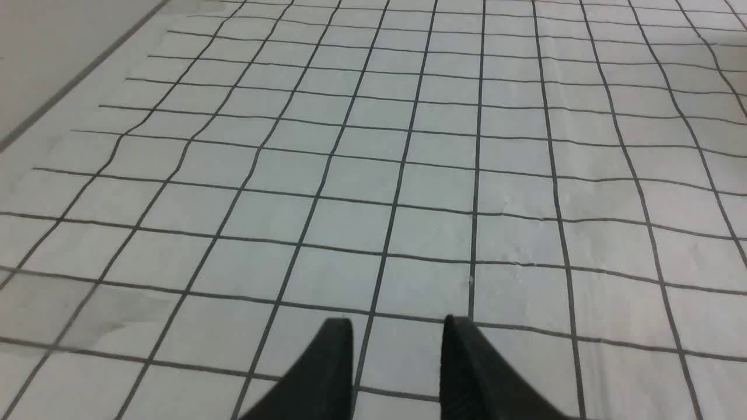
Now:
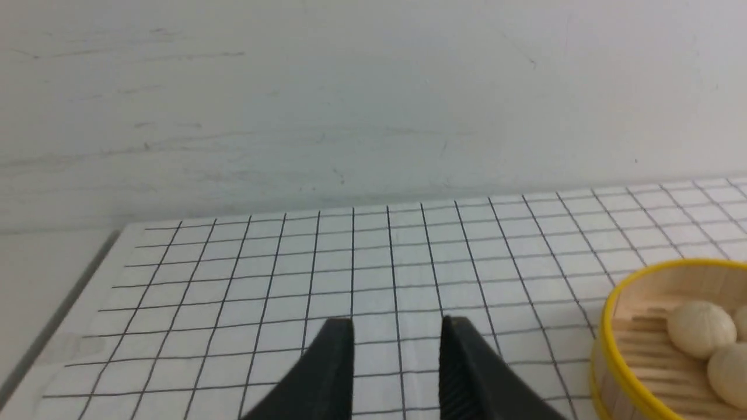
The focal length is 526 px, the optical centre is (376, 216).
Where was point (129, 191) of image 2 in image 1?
out of view
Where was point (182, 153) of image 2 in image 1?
out of view
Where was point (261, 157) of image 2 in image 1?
out of view
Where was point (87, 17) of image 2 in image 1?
out of view
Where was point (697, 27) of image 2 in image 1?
out of view
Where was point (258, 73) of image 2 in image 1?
out of view
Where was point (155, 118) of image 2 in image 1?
out of view
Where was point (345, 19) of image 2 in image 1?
out of view
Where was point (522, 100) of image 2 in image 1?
out of view
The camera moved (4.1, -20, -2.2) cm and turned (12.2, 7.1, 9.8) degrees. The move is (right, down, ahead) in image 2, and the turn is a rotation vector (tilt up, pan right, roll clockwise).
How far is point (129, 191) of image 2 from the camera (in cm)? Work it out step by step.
In image 1: out of view, so can't triangulate
Estimated depth ~ 73.5 cm
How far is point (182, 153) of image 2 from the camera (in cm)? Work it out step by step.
In image 1: out of view, so can't triangulate
Estimated depth ~ 70.8 cm
